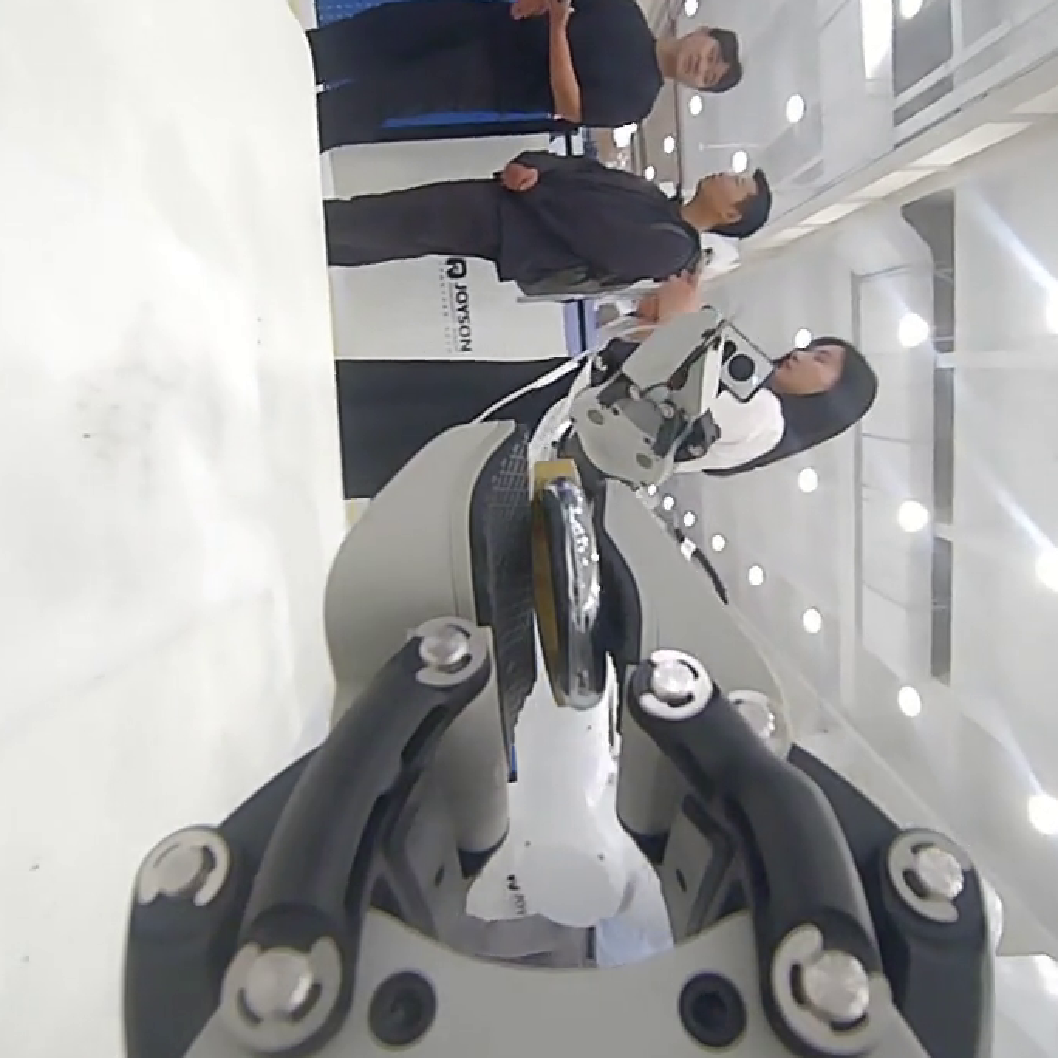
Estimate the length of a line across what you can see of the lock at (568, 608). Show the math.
Actual span ≈ 4.1 cm
Edges: (557, 461), (577, 709)
Span in the image = √((577 - 557)² + (709 - 461)²) = 249 px
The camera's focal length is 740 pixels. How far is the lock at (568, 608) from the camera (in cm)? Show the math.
Depth = focal length × actual span / span in the image = 740 × 4.1 / 249 = 12.2 cm
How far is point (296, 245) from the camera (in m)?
0.607
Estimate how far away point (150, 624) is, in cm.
34.0
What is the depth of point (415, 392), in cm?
152.5
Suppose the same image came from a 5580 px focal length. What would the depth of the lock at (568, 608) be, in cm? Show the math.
Depth = focal length × actual span / span in the image = 5580 × 4.1 / 249 = 91.9 cm
